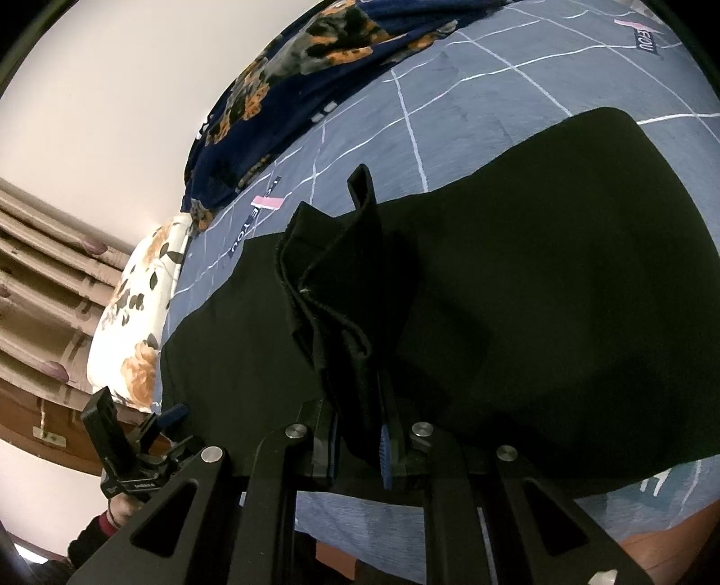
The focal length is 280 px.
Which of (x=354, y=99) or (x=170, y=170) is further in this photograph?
(x=170, y=170)

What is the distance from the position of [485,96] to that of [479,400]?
229 mm

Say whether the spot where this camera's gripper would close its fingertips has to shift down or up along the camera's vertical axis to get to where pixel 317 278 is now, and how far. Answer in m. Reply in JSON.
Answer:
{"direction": "up", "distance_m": 0.044}

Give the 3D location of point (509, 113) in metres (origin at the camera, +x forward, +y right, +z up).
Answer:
(0.144, 0.111, 0.141)

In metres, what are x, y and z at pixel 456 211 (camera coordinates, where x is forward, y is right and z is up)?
(0.138, 0.053, 0.051)

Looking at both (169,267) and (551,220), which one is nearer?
(551,220)

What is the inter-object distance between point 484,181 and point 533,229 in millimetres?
44

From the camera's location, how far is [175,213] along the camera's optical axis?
2.521 feet

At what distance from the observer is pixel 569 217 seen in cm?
9.3

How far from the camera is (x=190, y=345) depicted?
1.017 ft

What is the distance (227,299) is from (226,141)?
0.331 m

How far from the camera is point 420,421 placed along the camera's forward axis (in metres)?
0.079

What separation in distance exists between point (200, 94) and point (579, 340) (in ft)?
2.498

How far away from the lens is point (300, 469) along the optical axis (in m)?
0.067

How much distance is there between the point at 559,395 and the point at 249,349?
0.220 m

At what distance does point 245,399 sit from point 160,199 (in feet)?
2.848

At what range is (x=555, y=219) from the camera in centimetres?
9.7

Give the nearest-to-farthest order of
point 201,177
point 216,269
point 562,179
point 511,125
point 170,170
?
point 562,179
point 511,125
point 216,269
point 201,177
point 170,170

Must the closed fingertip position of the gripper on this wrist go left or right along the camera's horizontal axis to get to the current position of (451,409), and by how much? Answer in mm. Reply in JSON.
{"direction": "right", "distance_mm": 39}

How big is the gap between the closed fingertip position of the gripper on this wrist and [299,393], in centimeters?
6.0

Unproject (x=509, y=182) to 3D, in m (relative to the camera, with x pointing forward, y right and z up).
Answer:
(0.119, 0.079, 0.064)

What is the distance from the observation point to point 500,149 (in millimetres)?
142

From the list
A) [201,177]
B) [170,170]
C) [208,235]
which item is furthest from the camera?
[170,170]

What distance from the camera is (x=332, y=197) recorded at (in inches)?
9.72

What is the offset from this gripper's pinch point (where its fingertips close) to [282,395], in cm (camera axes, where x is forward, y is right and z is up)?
(5.1, -5.3, -2.6)

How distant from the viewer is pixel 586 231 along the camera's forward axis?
0.087 m

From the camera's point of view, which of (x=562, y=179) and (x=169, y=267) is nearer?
(x=562, y=179)
